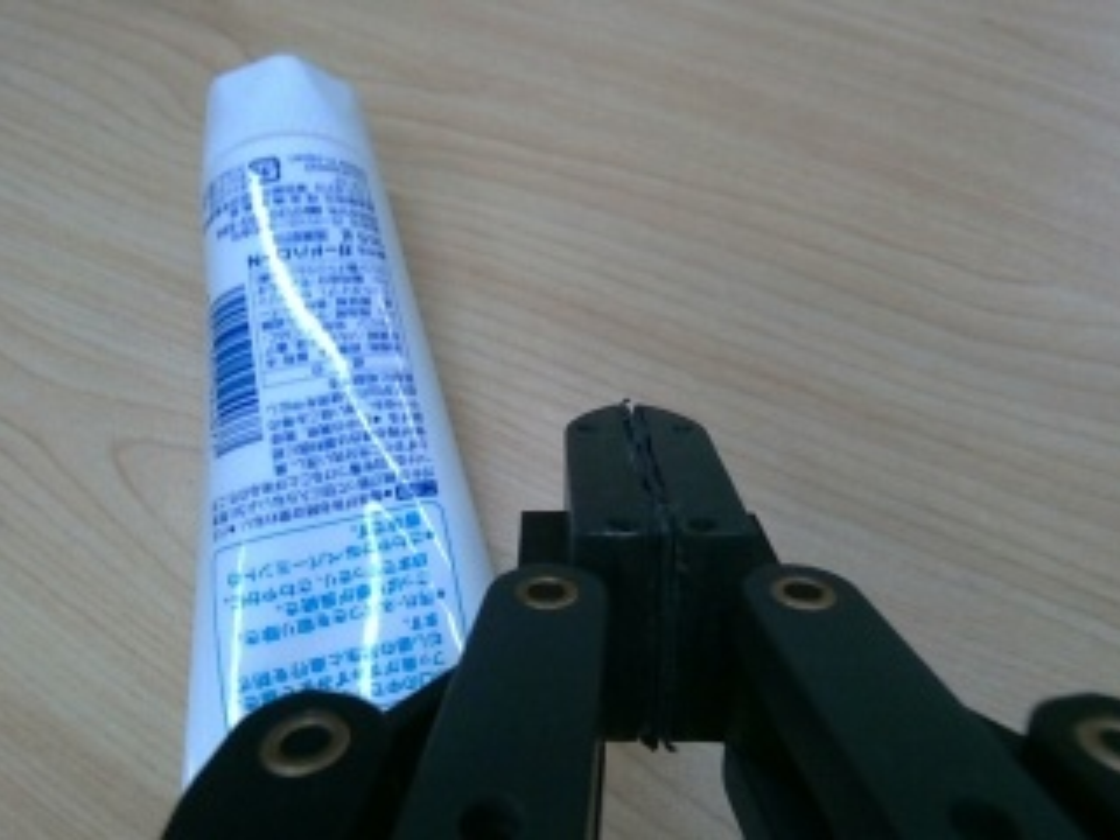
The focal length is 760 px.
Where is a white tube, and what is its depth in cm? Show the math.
Pixel: (341, 579)
Opposite edges: (210, 419), (448, 426)
Span in pixels = √((448 − 210)² + (426 − 419)²) = 238 px
True span ≈ 4.4 cm
Depth = focal length × true span ÷ span in pixels = 760 × 4.4 ÷ 238 = 14.1 cm
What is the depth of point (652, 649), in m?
0.08
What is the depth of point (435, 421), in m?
0.15
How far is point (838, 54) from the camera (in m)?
0.22
